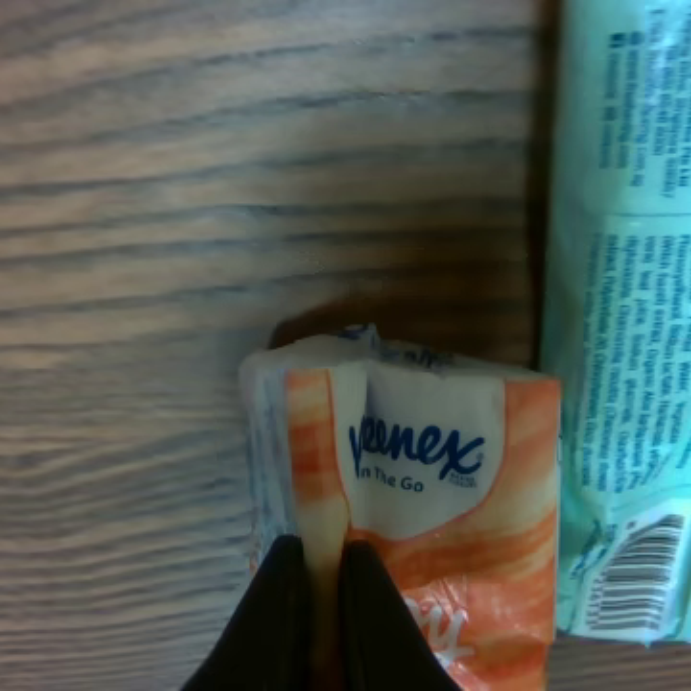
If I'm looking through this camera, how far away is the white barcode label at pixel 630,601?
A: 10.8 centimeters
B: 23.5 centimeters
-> A: 10.8 centimeters
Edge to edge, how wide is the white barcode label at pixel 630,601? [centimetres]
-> 1.3 centimeters.
